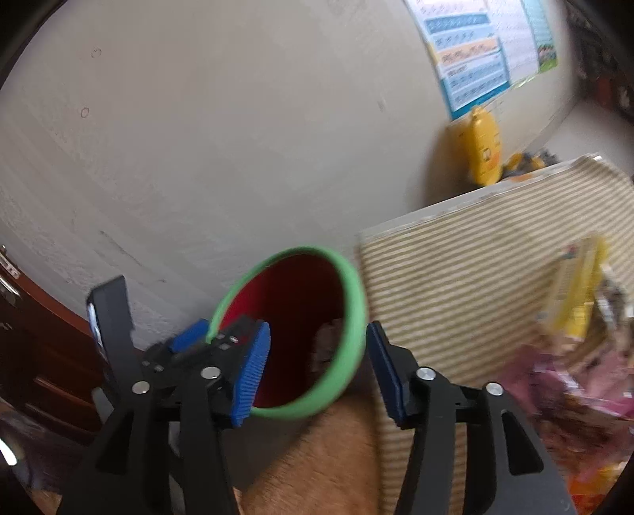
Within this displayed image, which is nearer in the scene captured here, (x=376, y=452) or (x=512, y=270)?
(x=376, y=452)

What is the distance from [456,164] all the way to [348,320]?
0.60m

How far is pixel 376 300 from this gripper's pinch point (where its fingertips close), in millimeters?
159

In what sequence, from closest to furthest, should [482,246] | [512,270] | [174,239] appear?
[512,270], [482,246], [174,239]

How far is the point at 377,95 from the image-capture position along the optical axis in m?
0.38

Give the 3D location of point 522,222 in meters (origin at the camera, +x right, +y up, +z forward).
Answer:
(0.252, 0.056, 0.219)

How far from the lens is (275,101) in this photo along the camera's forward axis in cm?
33.5

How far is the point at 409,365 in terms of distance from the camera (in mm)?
82

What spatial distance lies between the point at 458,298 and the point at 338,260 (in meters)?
0.14

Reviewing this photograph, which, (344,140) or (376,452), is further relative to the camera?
(344,140)

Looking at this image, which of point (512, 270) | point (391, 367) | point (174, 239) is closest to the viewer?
point (391, 367)

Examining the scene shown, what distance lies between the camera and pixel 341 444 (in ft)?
0.65

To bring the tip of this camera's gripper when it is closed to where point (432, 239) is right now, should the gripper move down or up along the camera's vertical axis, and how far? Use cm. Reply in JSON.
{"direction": "up", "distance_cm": 7.2}

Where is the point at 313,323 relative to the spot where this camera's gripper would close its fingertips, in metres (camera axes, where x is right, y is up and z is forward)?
(-0.011, -0.074, 0.348)

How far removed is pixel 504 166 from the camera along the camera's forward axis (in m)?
0.56

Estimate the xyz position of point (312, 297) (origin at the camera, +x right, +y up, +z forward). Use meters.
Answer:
(-0.010, -0.052, 0.424)

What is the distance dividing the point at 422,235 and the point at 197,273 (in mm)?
444

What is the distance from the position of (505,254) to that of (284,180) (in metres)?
0.38

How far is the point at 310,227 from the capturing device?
525 mm

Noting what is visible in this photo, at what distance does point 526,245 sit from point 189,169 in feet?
1.65

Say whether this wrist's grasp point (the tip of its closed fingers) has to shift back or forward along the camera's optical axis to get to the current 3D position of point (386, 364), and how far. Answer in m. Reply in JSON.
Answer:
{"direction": "back", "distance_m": 0.044}

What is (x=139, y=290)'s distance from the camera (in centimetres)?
44.1

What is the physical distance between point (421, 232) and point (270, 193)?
28.6 centimetres

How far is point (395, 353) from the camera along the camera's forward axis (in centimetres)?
8.9

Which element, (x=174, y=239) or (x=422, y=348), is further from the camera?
(x=174, y=239)

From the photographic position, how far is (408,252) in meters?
0.29

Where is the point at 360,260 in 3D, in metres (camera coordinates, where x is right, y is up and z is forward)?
(0.055, 0.010, 0.319)
